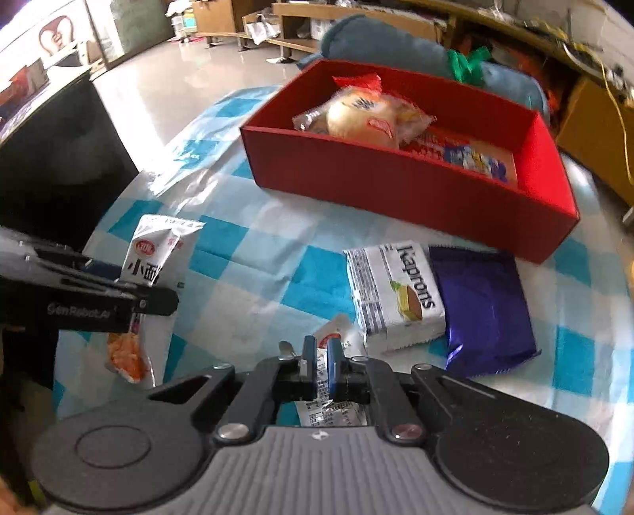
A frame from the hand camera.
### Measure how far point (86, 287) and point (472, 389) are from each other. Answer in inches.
approx. 5.7 inches

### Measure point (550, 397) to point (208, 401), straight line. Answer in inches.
approx. 9.3 inches

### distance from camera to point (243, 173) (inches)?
approx. 11.3 inches

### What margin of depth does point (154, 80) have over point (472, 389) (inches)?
approx. 43.4 inches

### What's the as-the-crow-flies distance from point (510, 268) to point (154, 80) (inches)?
approx. 71.0 inches

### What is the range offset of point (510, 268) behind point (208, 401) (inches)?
approx. 5.4 inches

